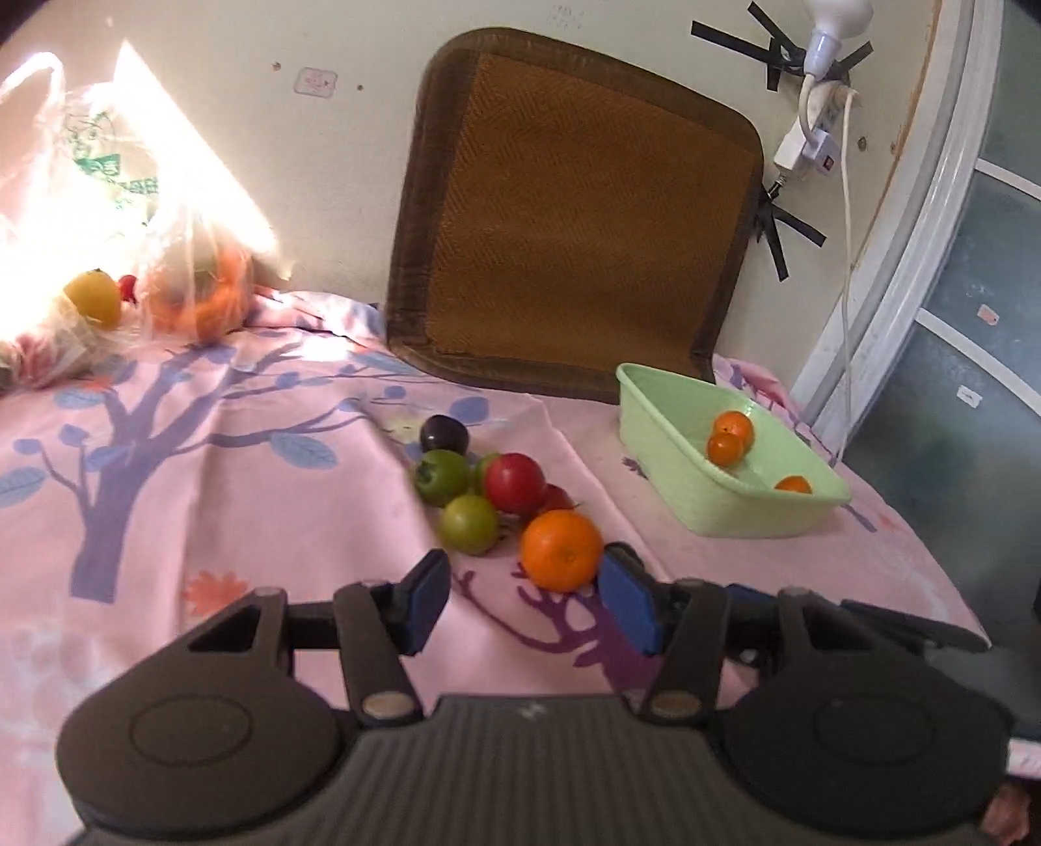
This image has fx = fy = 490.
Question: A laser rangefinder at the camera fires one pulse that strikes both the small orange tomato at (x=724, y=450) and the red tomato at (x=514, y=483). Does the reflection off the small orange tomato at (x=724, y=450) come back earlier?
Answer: no

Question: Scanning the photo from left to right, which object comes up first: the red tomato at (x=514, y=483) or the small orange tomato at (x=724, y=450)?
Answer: the red tomato

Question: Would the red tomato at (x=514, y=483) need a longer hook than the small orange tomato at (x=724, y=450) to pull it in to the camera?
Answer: no

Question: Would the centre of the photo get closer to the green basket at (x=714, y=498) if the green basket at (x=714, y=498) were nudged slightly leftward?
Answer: yes

